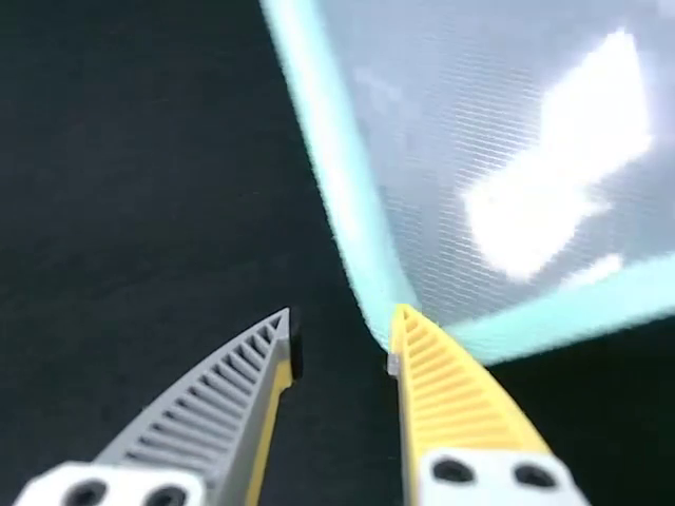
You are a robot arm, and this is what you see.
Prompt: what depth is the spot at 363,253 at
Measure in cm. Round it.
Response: About 13 centimetres

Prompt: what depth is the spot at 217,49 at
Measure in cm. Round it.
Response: About 19 centimetres

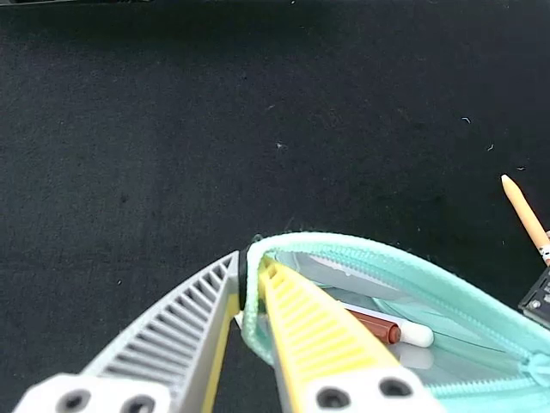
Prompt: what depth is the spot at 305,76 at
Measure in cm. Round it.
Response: About 33 centimetres

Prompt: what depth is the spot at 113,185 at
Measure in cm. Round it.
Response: About 31 centimetres

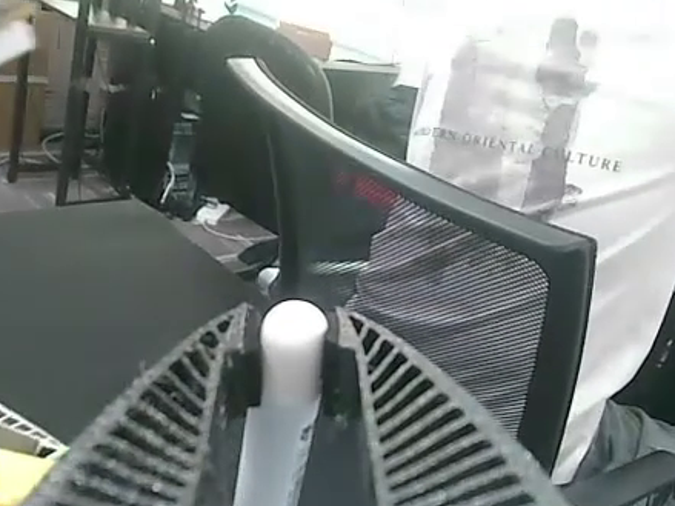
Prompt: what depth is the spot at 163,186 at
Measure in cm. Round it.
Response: About 237 centimetres

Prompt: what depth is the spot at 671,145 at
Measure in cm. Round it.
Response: About 65 centimetres

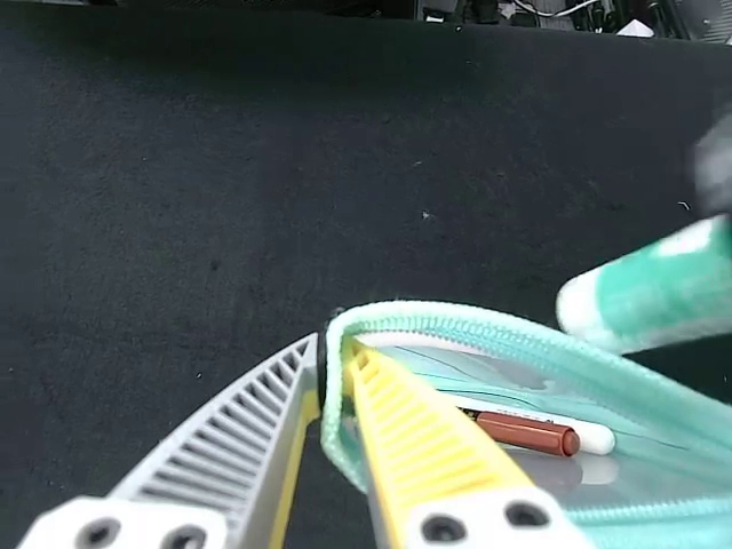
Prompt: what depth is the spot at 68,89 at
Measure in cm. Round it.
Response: About 32 centimetres

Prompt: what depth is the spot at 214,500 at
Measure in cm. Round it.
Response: About 8 centimetres

